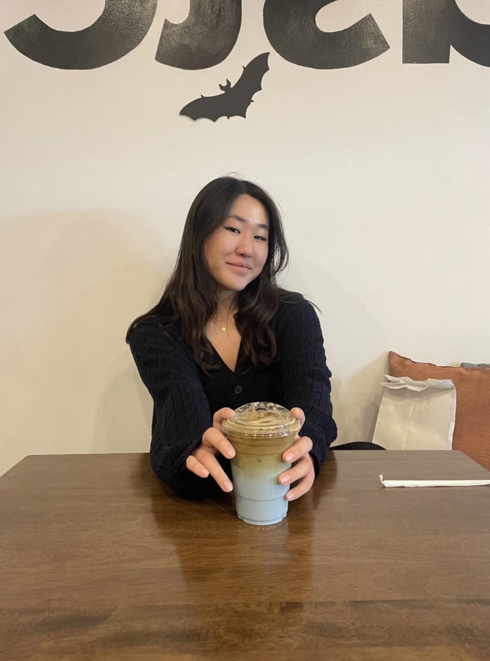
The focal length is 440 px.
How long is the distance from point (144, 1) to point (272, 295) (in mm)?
1015

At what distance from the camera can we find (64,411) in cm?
153

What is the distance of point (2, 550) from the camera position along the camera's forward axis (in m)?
0.58

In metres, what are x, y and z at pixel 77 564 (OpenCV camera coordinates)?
(-0.21, 0.30, 0.55)

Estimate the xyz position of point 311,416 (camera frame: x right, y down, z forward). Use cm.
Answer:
(13, 17, 86)

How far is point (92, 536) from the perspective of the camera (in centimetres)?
61

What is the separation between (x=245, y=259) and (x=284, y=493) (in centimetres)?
65

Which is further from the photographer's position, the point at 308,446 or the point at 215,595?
the point at 308,446

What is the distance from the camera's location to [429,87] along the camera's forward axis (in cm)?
142

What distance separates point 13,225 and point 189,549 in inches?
50.6

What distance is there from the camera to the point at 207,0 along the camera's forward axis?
135cm

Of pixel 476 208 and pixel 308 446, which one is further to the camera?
pixel 476 208

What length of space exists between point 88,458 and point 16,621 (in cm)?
45

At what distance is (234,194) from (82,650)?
98 cm

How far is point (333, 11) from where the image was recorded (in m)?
1.36

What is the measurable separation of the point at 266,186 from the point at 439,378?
838 millimetres

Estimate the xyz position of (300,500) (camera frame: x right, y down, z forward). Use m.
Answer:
(0.09, 0.28, 0.72)

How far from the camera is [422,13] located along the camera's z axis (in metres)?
1.38

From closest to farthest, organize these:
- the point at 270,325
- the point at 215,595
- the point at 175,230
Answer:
1. the point at 215,595
2. the point at 270,325
3. the point at 175,230

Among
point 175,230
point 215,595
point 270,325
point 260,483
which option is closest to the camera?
point 215,595

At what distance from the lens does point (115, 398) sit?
153 cm

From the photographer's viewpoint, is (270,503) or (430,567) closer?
(430,567)

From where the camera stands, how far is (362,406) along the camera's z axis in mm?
1551
